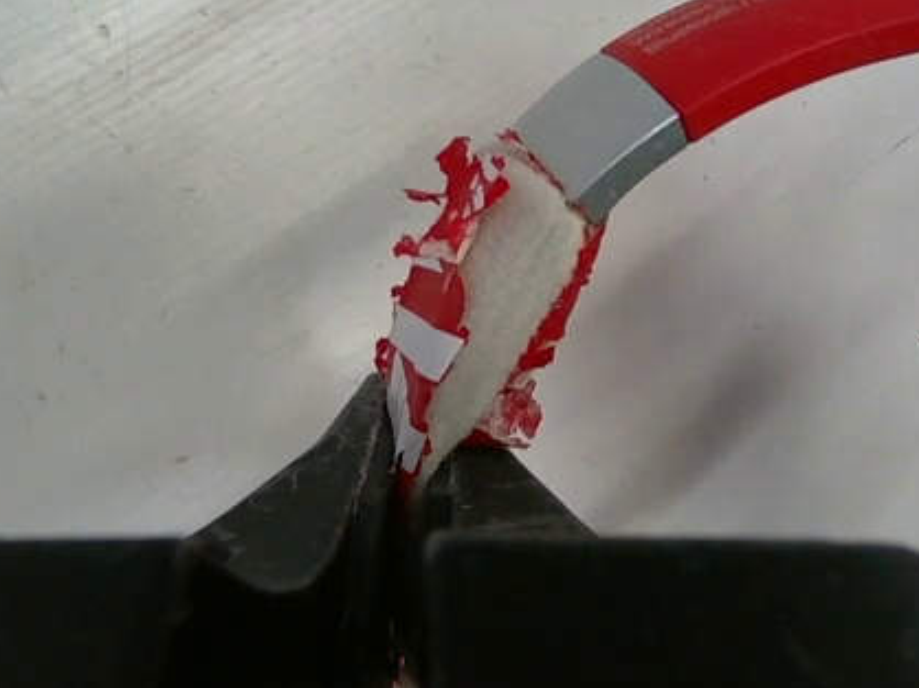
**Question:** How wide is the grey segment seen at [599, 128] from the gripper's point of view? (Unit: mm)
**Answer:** 14

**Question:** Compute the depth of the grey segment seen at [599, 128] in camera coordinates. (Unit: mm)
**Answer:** 94

